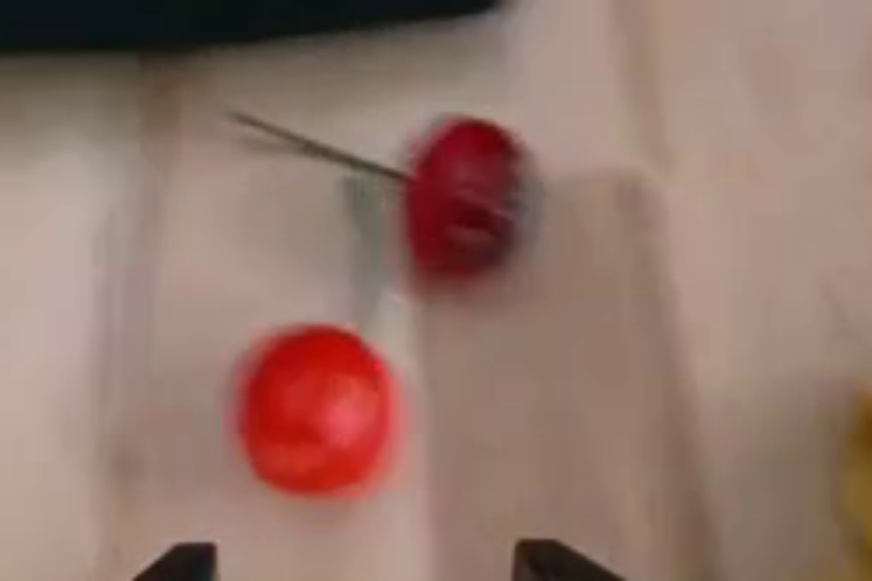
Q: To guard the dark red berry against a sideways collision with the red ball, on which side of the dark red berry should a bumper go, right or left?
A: left
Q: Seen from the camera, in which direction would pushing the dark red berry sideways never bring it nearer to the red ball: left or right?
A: right
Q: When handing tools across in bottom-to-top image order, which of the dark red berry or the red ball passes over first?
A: the red ball
